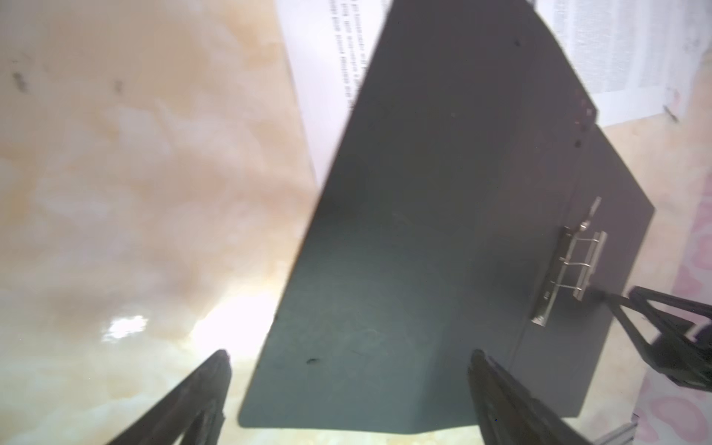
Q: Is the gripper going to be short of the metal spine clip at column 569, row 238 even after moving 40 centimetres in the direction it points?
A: No.
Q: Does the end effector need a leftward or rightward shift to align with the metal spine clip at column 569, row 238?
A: Right.
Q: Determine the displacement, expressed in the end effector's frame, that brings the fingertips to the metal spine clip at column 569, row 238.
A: Right: 23.7 centimetres, down: 4.5 centimetres, forward: 16.3 centimetres.
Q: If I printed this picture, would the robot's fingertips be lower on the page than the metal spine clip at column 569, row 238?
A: Yes.
